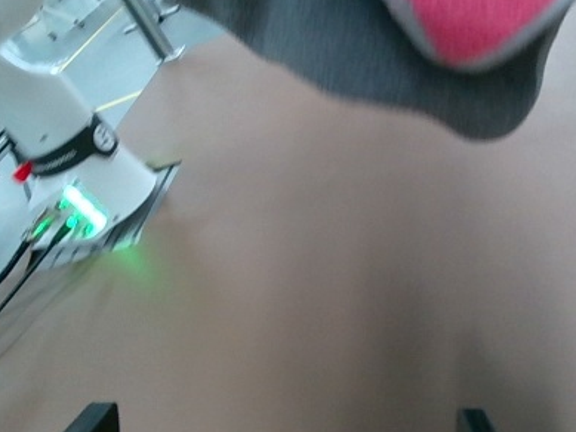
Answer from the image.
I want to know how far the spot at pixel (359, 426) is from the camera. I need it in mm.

Roughly 446 millimeters.

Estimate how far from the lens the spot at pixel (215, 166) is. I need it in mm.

Roughly 896 millimeters.

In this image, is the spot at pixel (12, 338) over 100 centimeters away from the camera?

No.

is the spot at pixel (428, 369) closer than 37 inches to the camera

Yes.

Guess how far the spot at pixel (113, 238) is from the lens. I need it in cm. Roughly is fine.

Roughly 87 centimeters.

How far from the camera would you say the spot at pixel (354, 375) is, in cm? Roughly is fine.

Roughly 48 centimeters.

